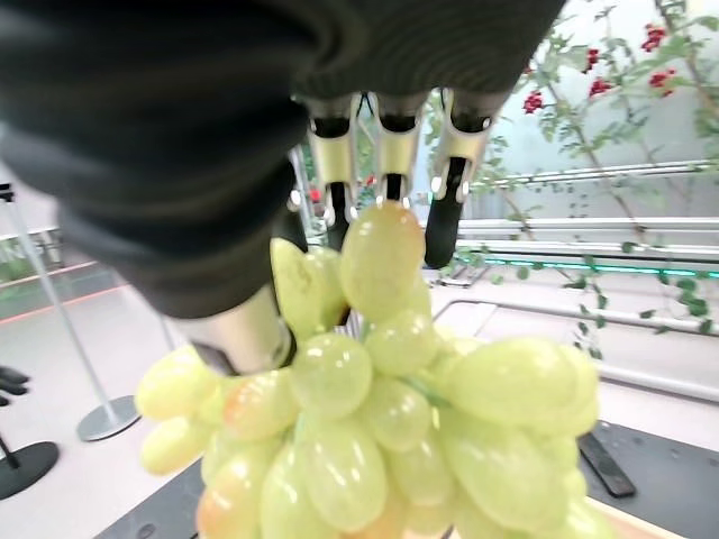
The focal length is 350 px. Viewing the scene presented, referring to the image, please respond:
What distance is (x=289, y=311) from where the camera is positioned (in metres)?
0.116

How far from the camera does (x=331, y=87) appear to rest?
7.1 centimetres

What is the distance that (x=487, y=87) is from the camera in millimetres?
77

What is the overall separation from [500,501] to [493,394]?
0.086 feet

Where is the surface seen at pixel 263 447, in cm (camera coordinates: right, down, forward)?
(-2.5, 5.0, 11.2)

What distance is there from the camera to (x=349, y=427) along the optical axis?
10.6 centimetres

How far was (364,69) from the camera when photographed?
0.213 feet

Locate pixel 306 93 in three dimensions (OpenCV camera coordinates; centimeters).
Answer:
(-0.7, -4.0, 7.4)

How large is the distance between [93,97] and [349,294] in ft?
0.295

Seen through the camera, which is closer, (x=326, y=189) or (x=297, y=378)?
(x=297, y=378)

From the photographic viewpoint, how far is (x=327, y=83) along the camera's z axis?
0.070 meters

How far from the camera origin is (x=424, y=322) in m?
0.120

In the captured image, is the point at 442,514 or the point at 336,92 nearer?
the point at 336,92

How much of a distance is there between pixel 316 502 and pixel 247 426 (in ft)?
0.096

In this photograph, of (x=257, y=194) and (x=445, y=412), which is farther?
(x=445, y=412)

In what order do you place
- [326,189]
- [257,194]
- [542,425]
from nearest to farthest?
[257,194], [542,425], [326,189]

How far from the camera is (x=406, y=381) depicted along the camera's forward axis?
114 millimetres

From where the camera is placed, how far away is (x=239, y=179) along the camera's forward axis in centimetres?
5.3

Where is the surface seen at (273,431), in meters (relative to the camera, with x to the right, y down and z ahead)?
(-0.021, 0.045, 0.111)

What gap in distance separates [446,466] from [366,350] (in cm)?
4.0

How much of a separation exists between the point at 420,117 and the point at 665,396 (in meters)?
1.548

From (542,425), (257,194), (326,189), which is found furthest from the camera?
(326,189)

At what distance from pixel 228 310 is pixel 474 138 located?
3.86 inches
